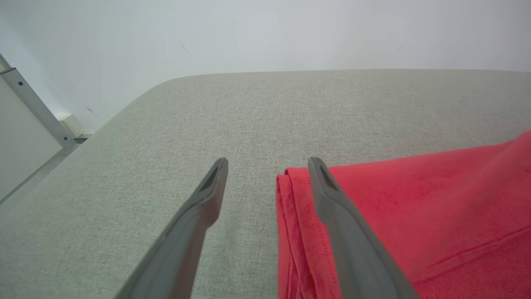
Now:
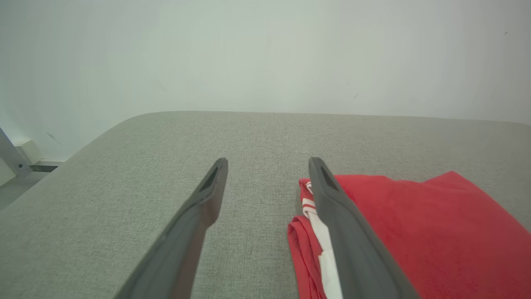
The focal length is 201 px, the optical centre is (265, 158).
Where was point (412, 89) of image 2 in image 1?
[472, 37]
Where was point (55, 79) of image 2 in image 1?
[85, 51]
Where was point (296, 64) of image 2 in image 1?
[332, 13]
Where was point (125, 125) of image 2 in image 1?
[154, 89]
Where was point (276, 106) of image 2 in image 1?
[308, 65]
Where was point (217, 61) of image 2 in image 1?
[243, 17]
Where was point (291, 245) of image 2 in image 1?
hidden
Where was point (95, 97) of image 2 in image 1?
[124, 67]
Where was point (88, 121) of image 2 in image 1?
[120, 92]
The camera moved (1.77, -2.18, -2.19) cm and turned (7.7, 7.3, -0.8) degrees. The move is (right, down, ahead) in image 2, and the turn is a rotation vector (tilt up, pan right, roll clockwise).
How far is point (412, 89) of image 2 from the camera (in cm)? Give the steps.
Same point in image 1: (472, 37)
Lens distortion: too large to triangulate
Depth by eye ≈ 59.5 cm
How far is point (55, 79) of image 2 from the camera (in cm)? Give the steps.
Same point in image 1: (85, 51)
Lens distortion: too large to triangulate
Depth by eye ≈ 59.7 cm
